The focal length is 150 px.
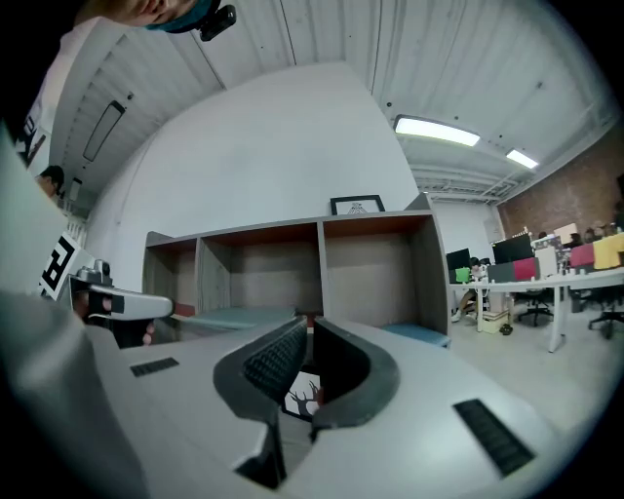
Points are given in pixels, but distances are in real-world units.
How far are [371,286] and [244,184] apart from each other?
0.548 meters

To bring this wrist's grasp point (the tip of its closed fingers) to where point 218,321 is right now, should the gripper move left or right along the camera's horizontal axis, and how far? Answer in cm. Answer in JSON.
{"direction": "left", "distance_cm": 18.3}

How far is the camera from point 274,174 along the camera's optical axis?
486 millimetres

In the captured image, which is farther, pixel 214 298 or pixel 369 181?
pixel 369 181

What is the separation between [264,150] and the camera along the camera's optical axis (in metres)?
0.520

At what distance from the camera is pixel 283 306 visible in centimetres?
39.3

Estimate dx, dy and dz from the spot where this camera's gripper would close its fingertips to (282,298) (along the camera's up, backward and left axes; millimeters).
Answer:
(-94, -291, 81)

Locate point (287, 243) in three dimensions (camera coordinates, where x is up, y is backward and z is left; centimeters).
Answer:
(1.1, -42.8, 7.8)

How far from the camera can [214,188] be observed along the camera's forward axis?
0.512 metres

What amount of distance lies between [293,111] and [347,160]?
16.81 inches

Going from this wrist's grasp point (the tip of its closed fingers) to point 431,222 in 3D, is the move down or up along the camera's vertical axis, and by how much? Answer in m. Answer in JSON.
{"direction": "up", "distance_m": 0.106}

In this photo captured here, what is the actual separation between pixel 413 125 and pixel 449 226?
2829mm

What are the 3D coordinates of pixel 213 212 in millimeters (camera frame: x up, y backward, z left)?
(128, -487, 380)

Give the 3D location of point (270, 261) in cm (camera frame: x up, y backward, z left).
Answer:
(-4.4, -42.4, 12.7)

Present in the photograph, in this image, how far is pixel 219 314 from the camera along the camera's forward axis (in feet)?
0.974

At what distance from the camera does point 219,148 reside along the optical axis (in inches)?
22.40

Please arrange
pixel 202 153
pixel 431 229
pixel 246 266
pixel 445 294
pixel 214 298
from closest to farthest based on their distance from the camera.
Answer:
pixel 445 294
pixel 431 229
pixel 214 298
pixel 246 266
pixel 202 153

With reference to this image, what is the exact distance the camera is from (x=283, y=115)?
0.565m

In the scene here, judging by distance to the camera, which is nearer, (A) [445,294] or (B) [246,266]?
(A) [445,294]

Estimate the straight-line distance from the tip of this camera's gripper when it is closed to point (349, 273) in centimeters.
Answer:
30.2

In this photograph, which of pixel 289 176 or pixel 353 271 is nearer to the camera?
pixel 353 271

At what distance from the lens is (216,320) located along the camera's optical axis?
25.4cm

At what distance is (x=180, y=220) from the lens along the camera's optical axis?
50.7 centimetres

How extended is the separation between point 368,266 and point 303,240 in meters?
0.193

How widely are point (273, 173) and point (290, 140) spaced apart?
176 mm

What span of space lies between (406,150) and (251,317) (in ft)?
8.693

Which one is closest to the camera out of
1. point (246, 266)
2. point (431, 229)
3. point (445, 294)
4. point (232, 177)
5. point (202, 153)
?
point (445, 294)
